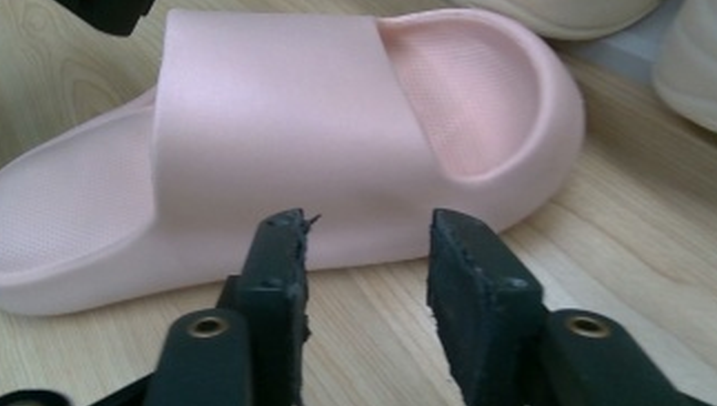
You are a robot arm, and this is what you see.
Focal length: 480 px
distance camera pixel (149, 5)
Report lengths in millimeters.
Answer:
190 mm
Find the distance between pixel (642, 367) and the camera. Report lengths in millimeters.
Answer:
64 mm
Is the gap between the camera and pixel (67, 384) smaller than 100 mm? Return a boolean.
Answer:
false
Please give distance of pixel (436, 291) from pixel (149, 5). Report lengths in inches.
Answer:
6.4 in
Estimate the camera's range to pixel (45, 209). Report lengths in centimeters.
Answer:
19.5 cm
